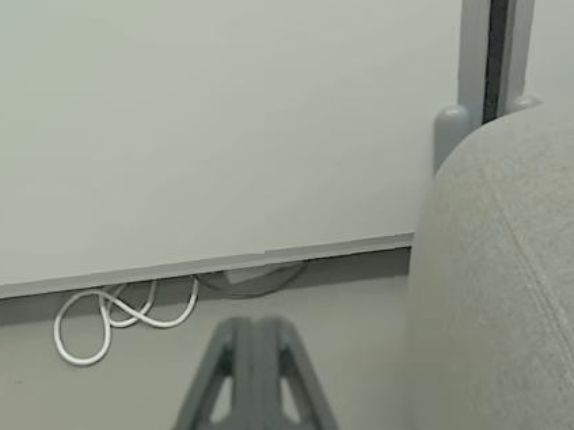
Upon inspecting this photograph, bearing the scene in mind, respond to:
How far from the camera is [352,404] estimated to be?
0.714 meters

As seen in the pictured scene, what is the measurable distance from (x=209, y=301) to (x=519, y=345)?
0.631 metres

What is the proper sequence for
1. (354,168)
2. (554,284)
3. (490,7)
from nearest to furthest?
(554,284)
(490,7)
(354,168)

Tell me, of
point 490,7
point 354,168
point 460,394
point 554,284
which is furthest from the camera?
point 354,168

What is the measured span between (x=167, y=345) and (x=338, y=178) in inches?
11.84

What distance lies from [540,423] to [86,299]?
768 millimetres

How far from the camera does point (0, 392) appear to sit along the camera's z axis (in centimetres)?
78.7

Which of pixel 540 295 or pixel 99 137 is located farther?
pixel 99 137

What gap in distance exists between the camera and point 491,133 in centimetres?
48.6

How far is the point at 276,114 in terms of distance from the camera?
764 millimetres

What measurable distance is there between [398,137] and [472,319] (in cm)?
44.4

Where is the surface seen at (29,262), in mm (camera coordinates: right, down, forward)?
(-334, 60, 842)

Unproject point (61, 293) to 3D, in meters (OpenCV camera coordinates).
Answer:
(-0.332, 0.114, 0.956)

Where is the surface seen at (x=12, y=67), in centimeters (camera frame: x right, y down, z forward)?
(-29.3, -15.7, 71.7)

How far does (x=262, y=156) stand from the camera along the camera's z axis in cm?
78.9

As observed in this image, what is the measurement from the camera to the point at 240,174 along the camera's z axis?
0.798 metres

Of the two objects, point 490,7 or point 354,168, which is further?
point 354,168

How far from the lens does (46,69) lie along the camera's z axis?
0.721 metres

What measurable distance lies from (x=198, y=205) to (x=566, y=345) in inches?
22.60

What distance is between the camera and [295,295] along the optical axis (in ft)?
2.939

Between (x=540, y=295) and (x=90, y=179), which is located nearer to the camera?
(x=540, y=295)

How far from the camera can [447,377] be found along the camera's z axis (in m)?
0.404

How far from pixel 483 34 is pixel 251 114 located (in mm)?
261
